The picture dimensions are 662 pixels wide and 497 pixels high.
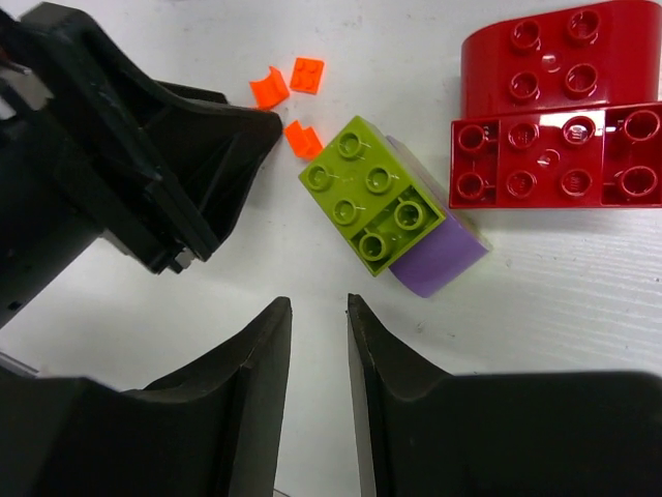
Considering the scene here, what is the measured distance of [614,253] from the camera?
0.517ft

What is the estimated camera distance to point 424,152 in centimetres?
18.8

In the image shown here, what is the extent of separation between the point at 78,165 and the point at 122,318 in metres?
0.197

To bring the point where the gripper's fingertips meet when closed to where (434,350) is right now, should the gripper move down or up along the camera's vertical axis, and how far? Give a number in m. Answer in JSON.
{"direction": "down", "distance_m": 0.027}

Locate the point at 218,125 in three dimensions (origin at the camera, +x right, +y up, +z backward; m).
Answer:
(-0.048, 0.053, -0.171)

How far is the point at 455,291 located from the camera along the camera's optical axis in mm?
185

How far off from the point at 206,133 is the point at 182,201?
0.111ft

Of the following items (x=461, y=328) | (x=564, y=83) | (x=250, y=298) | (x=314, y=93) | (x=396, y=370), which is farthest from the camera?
(x=250, y=298)

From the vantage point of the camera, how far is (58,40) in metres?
0.101

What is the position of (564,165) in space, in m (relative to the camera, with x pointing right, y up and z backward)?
(0.073, 0.027, -0.129)

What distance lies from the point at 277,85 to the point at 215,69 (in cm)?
5.0

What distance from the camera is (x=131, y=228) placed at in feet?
0.479

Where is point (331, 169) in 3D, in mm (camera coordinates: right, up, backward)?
(-1, 29, -145)

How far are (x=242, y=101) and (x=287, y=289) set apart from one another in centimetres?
10.9

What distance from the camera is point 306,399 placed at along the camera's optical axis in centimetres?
22.4

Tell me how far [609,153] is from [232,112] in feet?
0.463

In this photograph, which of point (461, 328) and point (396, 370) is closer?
point (396, 370)

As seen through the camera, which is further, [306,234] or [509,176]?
[306,234]

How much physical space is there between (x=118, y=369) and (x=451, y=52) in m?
0.294

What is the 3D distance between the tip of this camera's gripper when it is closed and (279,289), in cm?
8.3

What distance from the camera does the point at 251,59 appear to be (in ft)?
0.746

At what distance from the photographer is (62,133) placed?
11.5 cm

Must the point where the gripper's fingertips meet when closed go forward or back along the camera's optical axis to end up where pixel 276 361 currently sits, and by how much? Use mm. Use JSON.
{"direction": "back", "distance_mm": 35}

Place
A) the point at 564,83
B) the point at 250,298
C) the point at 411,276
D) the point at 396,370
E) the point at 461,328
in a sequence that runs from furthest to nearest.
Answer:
the point at 250,298 > the point at 461,328 > the point at 411,276 > the point at 564,83 > the point at 396,370

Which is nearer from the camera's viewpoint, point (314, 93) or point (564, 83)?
point (564, 83)

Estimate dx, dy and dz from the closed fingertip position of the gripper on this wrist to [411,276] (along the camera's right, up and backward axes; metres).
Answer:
(0.035, 0.009, -0.009)

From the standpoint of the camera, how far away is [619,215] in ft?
0.513
